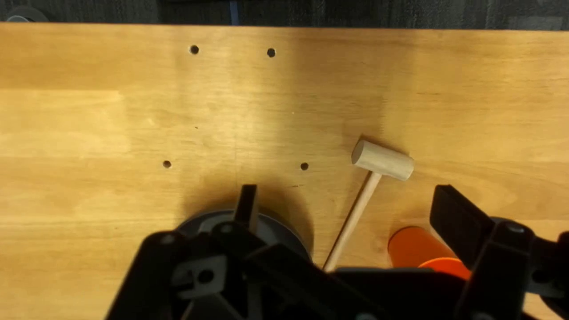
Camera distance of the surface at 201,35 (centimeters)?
33.9cm.

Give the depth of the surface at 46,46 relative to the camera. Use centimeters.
33.9cm.

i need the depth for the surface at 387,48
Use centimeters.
34.5cm.

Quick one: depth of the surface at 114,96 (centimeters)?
35.6cm.

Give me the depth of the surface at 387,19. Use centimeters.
110.1cm.

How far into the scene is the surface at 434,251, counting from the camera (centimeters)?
34.8cm.

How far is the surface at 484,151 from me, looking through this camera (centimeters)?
38.0cm.

